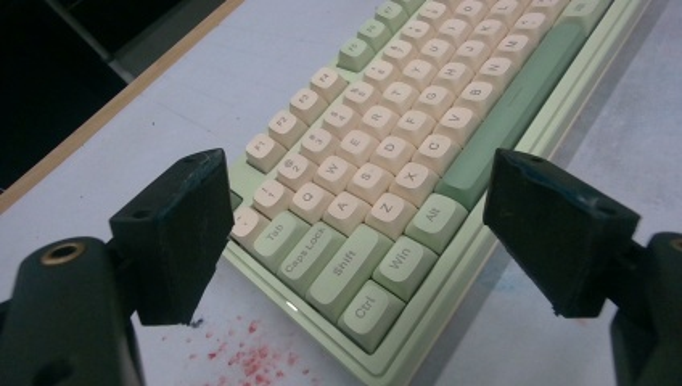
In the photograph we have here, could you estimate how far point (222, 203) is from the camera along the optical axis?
0.100 m

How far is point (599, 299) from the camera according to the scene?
7.5 cm

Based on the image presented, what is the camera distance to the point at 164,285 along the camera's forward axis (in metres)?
0.073

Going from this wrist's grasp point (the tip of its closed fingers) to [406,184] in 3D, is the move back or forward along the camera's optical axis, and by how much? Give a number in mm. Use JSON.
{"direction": "forward", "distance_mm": 47}

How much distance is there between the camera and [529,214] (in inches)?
3.43

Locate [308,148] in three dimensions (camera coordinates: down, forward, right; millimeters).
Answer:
(-23, 183, -18)

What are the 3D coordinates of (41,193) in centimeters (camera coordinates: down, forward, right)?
(0.0, 32.9, -28.6)

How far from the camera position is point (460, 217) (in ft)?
0.474

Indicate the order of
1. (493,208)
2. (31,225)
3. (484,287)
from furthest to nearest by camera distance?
(31,225)
(484,287)
(493,208)

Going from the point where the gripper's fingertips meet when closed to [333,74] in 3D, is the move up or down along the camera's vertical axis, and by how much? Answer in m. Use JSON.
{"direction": "up", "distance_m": 0.066}

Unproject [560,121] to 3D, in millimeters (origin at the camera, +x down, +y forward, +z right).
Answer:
(-33, 159, 101)

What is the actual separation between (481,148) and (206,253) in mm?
122

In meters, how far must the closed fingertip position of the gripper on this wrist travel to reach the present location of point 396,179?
0.055

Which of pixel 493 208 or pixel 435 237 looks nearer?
pixel 493 208

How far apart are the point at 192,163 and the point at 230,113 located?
0.216 m

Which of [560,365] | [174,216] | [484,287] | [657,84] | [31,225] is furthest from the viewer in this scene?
[31,225]

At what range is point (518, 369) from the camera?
5.08 inches

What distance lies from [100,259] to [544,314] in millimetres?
147

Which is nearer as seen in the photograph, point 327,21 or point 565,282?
point 565,282

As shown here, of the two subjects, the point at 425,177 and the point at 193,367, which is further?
the point at 193,367

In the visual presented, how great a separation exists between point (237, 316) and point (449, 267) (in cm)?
11.3

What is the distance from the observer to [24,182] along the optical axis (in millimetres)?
391

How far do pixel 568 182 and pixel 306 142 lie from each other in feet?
0.425

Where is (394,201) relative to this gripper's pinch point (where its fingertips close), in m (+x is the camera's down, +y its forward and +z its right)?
(0.008, 0.045, 0.019)

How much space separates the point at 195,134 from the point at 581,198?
0.287 metres

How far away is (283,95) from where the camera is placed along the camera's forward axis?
0.283 metres

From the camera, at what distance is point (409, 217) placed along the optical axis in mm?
152
